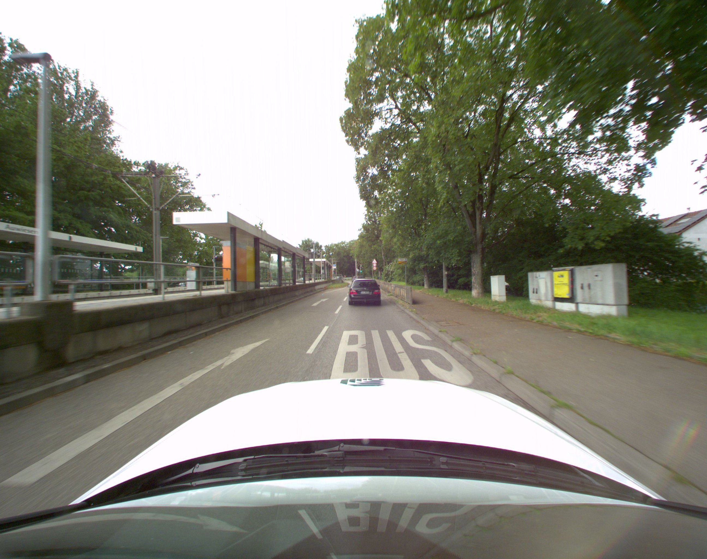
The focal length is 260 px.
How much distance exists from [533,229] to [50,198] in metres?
17.7

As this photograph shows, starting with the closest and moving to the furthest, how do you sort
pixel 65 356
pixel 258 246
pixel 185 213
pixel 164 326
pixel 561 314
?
pixel 65 356 → pixel 164 326 → pixel 561 314 → pixel 185 213 → pixel 258 246

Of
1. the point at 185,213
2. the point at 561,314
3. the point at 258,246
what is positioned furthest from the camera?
the point at 258,246

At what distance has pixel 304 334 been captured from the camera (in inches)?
286

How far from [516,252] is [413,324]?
34.6 feet

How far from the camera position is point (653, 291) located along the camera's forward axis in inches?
437

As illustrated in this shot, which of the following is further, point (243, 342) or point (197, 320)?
point (197, 320)

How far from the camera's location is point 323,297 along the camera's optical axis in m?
19.8

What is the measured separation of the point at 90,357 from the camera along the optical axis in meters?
4.51

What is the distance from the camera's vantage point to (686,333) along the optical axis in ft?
15.9

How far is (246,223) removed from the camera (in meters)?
10.9

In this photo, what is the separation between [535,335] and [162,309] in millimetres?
8311

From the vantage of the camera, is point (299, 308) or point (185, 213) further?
point (299, 308)

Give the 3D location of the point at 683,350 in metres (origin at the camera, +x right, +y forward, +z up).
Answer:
(5.04, 4.09, -1.10)

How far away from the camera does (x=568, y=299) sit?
8468 mm

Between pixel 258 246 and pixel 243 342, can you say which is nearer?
pixel 243 342

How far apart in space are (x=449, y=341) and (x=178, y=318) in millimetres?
6698

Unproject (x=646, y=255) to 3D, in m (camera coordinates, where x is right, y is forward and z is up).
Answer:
(12.70, 11.66, 0.99)

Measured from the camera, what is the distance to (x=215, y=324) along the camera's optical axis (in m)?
7.83

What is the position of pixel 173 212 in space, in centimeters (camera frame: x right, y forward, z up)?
(-647, 923, 224)

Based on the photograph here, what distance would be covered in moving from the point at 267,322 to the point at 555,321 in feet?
27.8

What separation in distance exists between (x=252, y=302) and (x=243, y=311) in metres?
0.96

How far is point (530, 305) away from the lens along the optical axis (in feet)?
30.2
